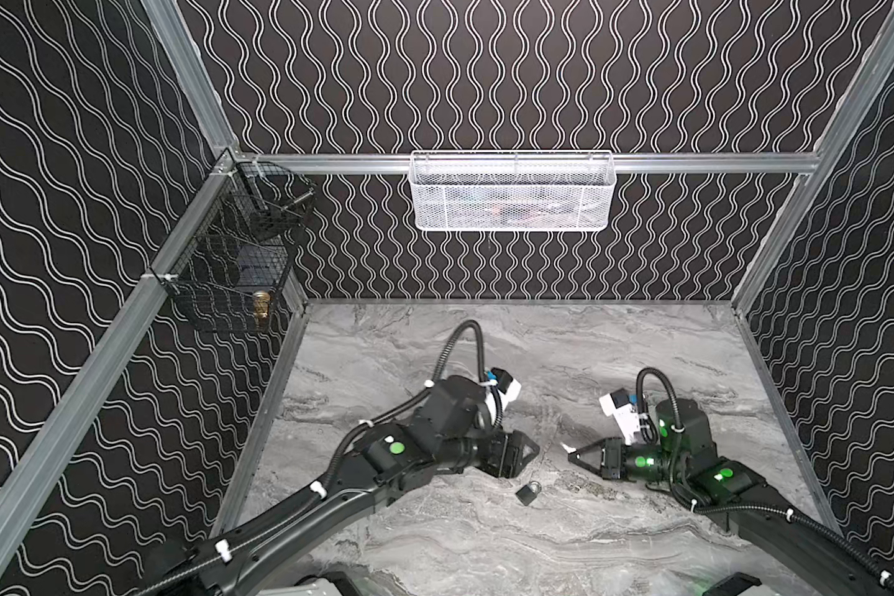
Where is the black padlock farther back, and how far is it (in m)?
(527, 494), 0.895 m
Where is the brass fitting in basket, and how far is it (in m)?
(261, 298), 0.826 m
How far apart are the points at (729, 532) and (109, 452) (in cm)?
84.5
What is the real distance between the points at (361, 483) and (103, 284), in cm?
47.6
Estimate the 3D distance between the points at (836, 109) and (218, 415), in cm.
132.6
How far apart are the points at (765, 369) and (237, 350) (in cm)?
123.0
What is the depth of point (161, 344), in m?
0.748
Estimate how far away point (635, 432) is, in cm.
73.6
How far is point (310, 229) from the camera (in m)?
1.096
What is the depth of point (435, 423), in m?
0.560
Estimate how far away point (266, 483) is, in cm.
91.5
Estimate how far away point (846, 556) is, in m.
0.476
